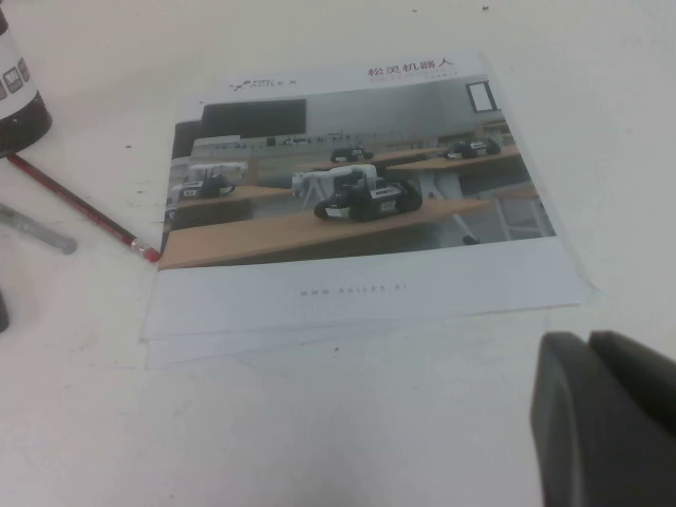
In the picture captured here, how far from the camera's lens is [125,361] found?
311 millimetres

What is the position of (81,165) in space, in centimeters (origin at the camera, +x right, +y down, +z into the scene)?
(-17.8, -6.9, 46.3)

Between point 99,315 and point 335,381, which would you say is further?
point 99,315

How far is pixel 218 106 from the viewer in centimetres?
50.4

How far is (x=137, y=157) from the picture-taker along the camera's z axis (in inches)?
18.09

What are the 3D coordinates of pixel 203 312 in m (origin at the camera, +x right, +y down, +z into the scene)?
(-0.065, 0.027, 0.329)

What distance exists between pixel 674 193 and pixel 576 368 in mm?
303

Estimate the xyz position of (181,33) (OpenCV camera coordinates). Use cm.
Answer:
(-14.6, -22.4, 63.2)

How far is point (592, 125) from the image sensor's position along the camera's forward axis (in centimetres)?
41.5

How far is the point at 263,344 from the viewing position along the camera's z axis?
0.31m

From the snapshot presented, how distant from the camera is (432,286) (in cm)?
32.2

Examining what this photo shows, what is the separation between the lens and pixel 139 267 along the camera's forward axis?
365 mm

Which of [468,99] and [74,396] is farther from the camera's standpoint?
[468,99]

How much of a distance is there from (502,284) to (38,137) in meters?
0.38

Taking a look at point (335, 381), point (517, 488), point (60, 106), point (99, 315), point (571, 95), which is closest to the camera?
point (517, 488)

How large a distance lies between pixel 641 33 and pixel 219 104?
33.6 centimetres

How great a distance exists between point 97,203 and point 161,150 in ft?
0.22

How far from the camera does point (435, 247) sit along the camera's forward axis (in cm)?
34.4

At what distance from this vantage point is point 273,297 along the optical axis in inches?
13.01

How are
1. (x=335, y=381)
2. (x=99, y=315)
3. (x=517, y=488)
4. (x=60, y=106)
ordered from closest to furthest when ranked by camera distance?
(x=517, y=488) < (x=335, y=381) < (x=99, y=315) < (x=60, y=106)

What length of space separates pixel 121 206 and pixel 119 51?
272 millimetres

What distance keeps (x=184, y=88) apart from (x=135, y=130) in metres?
0.07
